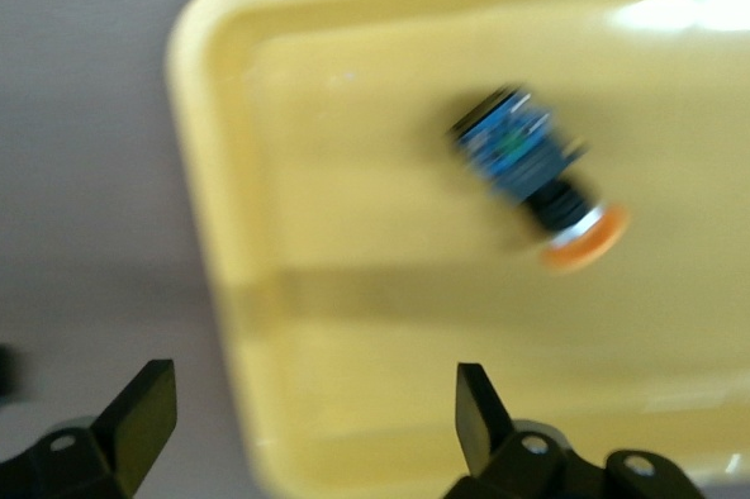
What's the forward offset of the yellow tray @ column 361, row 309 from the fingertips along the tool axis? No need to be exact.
Around 9 cm forward.
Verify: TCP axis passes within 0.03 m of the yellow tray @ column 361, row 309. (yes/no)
yes
